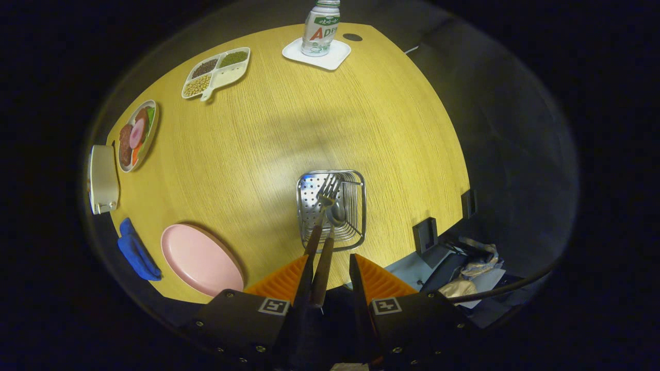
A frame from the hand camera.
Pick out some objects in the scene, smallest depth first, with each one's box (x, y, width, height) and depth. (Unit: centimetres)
1. metal wire basket: [296, 170, 71, 81], 27.9 cm
2. black plastic bracket: [412, 217, 38, 51], 31.2 cm
3. black plastic bracket: [461, 189, 16, 30], 33.9 cm

